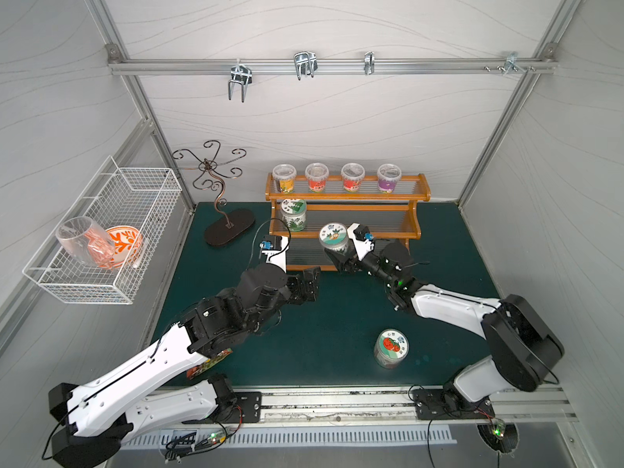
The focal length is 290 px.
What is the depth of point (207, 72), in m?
0.82
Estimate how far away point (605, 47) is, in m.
0.67
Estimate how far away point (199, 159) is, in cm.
93.4
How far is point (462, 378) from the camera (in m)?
0.63
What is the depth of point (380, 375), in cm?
82.2
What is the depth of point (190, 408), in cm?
57.7
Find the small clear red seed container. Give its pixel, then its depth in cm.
(317, 174), 83.7 cm
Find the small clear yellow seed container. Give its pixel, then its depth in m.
(284, 174), 0.828 m
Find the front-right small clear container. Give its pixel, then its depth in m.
(388, 174), 0.842 m
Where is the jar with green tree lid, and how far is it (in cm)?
(294, 210), 89.5 cm
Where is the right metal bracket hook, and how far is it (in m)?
(511, 60), 0.789 m
